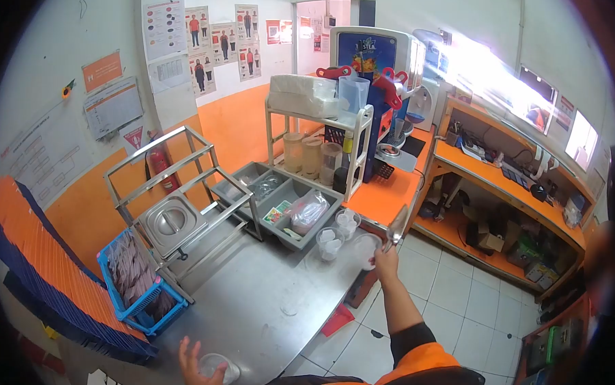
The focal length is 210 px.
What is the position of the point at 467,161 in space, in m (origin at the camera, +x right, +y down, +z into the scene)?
(1.094, -0.212, 1.119)

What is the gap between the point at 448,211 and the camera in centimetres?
169.2

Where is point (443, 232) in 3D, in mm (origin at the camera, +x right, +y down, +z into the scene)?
(1187, 345, 1531)

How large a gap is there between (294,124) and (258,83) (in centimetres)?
89.2

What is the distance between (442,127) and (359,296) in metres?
1.38

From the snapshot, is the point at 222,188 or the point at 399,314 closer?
the point at 399,314

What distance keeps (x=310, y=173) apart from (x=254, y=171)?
27.3 cm

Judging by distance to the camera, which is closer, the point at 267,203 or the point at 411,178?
the point at 267,203

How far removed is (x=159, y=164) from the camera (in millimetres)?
1274

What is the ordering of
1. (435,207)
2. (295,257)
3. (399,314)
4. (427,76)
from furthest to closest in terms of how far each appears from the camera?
(435,207)
(427,76)
(295,257)
(399,314)

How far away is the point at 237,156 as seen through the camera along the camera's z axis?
2310 mm

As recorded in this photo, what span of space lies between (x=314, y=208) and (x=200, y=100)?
137.4 centimetres

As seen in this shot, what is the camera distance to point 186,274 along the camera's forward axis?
1.897 feet

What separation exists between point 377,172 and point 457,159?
0.68 meters

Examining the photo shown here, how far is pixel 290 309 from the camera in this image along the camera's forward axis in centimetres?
55.8

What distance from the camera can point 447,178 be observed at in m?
1.69

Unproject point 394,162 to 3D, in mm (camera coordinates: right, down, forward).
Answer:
(370, -126, 833)

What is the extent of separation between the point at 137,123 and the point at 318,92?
4.218 ft

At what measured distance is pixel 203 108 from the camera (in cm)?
148.7

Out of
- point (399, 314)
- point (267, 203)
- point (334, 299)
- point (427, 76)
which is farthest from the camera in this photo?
point (427, 76)

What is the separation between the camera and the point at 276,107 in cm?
76.9

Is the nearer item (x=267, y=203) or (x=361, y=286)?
(x=267, y=203)

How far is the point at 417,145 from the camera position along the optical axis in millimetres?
1298
